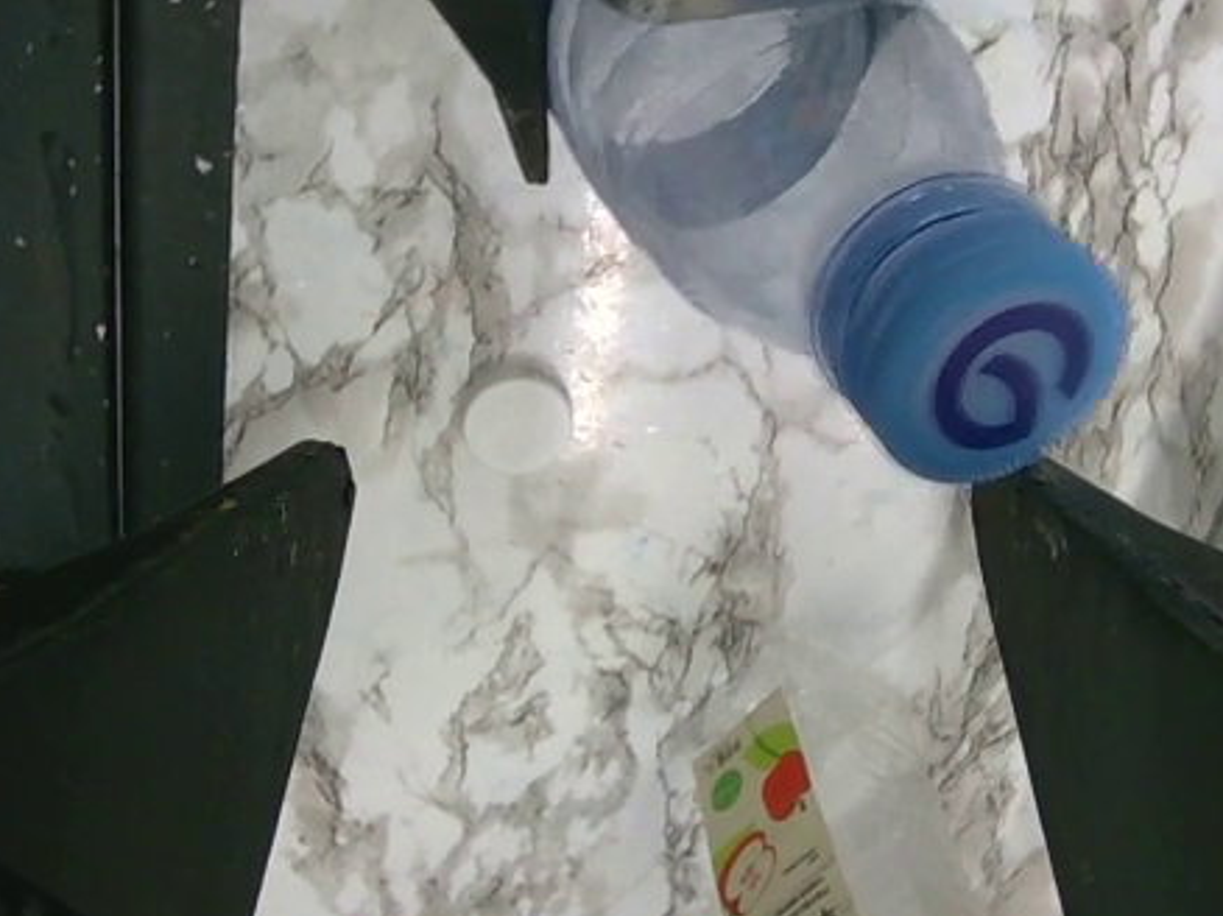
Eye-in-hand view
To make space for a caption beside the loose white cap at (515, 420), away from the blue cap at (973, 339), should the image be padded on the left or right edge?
left
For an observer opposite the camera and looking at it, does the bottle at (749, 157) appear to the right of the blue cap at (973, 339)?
yes
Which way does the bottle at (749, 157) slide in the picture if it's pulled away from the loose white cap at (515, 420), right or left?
right
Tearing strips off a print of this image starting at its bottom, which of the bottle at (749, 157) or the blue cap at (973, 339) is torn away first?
the blue cap
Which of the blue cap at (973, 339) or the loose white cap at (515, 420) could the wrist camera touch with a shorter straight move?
the blue cap
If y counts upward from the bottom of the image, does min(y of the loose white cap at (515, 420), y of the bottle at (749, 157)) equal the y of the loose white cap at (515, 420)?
yes
